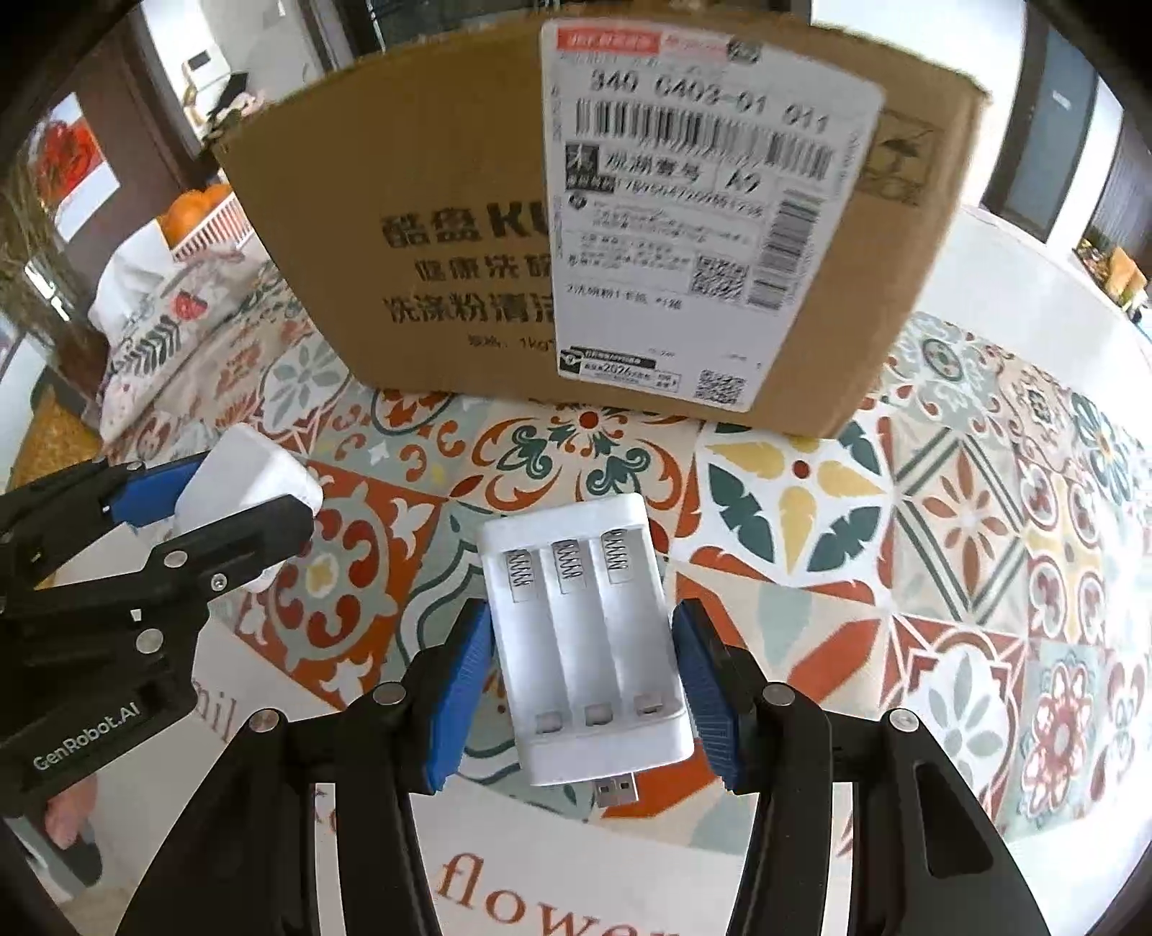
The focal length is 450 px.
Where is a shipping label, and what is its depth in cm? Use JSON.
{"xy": [712, 209], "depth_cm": 9.1}
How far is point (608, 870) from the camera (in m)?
0.112
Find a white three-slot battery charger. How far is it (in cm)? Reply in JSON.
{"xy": [587, 640], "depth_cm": 11.2}
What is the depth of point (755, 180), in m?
0.080
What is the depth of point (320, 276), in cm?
13.6
